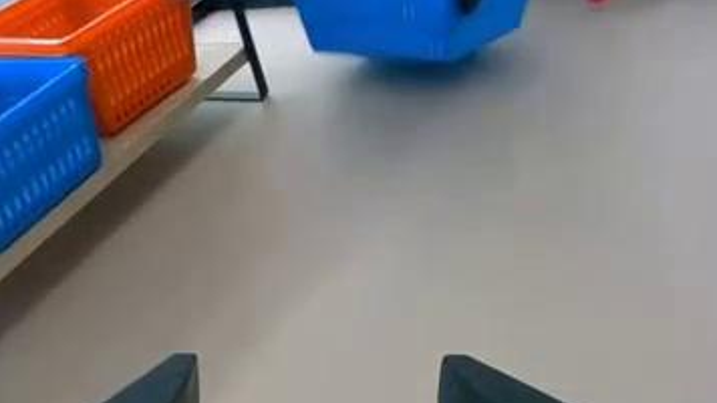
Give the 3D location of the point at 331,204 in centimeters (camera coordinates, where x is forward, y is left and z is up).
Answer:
(44.8, 2.0, -0.3)

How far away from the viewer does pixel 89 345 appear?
0.356m

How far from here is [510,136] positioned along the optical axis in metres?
0.490

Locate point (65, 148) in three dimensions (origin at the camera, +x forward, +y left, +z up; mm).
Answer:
(398, 186, 35)

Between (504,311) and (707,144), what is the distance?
0.649ft

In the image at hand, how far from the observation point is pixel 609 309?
341mm

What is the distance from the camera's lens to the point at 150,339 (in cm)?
35.6

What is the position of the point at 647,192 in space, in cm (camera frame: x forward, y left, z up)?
(41.6, -16.8, 0.4)

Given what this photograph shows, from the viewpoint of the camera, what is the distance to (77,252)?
1.431 feet

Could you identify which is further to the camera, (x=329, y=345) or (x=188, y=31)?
(x=188, y=31)

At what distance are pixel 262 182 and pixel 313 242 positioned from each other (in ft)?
0.296

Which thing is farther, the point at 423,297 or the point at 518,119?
the point at 518,119

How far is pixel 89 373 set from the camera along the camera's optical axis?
0.337 m

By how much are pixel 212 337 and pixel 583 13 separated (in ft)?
1.526

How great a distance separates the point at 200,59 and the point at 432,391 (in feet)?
1.187

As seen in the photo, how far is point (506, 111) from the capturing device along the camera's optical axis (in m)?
0.518

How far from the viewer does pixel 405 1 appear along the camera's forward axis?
0.491m

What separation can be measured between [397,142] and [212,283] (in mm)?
187

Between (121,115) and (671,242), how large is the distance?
35.8 cm

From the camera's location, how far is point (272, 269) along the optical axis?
1.302ft

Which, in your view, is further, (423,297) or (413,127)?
(413,127)
